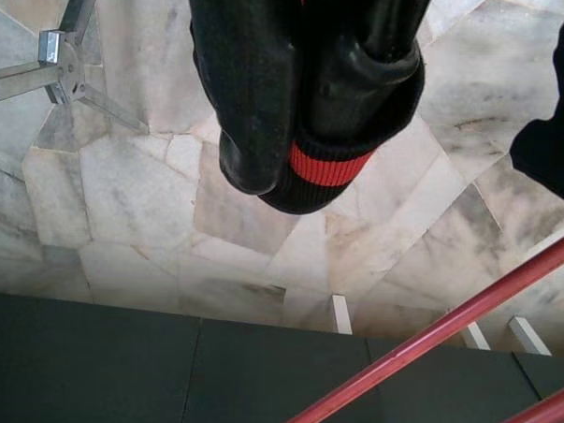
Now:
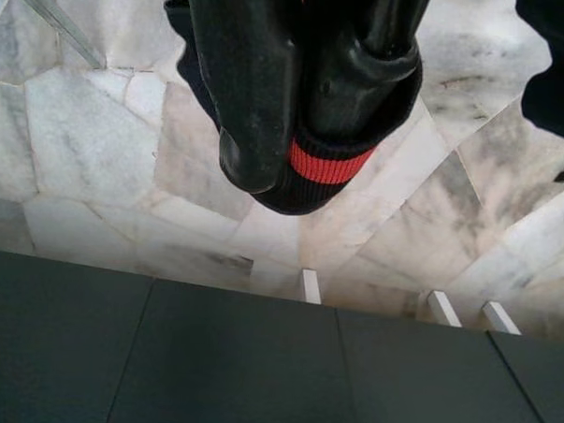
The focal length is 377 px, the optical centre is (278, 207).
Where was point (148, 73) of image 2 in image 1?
[185, 135]
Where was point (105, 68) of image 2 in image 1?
[148, 134]
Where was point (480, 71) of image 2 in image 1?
[492, 113]
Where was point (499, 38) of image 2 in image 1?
[509, 84]
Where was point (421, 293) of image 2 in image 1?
[446, 311]
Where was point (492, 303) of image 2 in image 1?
[518, 319]
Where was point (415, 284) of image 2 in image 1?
[441, 304]
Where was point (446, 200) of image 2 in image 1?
[466, 228]
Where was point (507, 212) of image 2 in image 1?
[527, 236]
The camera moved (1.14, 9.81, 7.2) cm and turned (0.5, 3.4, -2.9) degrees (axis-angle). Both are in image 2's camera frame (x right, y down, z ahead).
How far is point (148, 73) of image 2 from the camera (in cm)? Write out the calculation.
Match in image 1: (185, 135)
Lens distortion: small
Corrected for the turn = (185, 135) rotated by (-0.5, -3.4, 2.9) degrees = (165, 132)
Parallax in y = 132 - 73 = 59 px
Pixels from centre = 132 - 207 = -75 px
Depth = (focal length * move down - pixels from centre * move ahead) / parallax = (377 * 9.81 - (-75) * 7.2) / 59 = (3698.37 - (-540)) / 59 = 4238.37 / 59 = 71.8 cm
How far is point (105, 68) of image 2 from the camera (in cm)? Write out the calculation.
Match in image 1: (148, 134)
Lens distortion: small
Corrected for the turn = (148, 134) rotated by (-0.5, -3.4, 2.9) degrees = (127, 129)
Parallax in y = 129 - 68 = 61 px
Pixels from centre = 129 - 207 = -78 px
Depth = (focal length * move down - pixels from centre * move ahead) / parallax = (377 * 9.81 - (-78) * 7.2) / 61 = (3698.37 - (-561.6)) / 61 = 4259.97 / 61 = 69.8 cm
